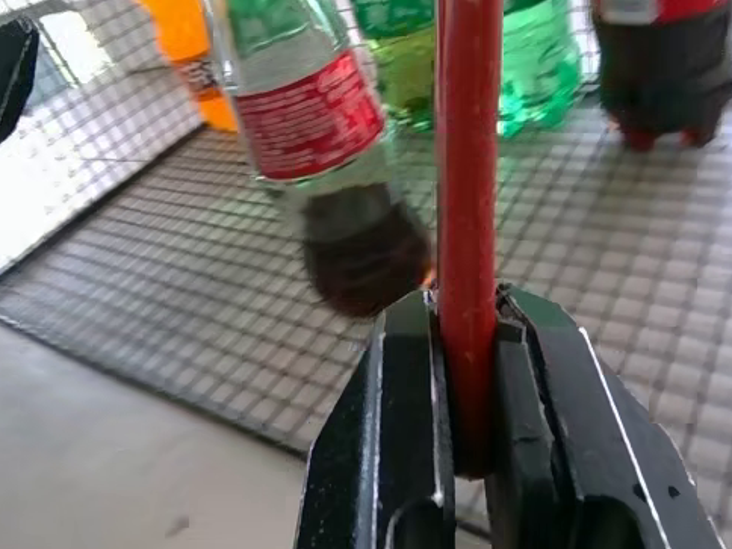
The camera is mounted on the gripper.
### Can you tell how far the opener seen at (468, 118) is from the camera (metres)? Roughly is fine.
0.07 m

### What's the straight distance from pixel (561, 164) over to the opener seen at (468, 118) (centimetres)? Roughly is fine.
25 cm

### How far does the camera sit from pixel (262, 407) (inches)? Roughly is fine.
10 in

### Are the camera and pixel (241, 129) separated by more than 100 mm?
Yes

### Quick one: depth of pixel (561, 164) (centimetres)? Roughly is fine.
30 cm

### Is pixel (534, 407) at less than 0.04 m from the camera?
No

